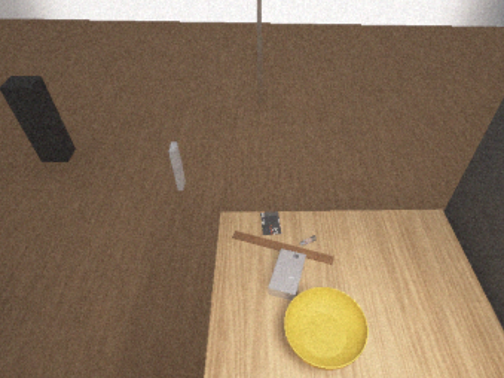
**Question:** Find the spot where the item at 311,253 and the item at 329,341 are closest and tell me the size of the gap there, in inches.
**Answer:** 4.3

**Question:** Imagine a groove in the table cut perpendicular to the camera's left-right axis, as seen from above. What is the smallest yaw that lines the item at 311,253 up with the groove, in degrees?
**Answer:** 68

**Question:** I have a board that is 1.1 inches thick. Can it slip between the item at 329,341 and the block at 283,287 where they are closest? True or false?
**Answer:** false

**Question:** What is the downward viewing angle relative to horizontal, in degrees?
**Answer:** 44

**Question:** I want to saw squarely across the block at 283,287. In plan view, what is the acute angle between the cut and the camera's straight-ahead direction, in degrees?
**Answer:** 72

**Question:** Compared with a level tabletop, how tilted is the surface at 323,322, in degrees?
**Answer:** 1

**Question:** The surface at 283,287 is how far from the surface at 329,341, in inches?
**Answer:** 6.2

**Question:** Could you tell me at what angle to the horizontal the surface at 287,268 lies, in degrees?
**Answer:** 0

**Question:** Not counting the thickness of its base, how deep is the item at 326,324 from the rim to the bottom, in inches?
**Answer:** 2.1

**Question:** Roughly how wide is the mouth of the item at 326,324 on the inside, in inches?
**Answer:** 6.9

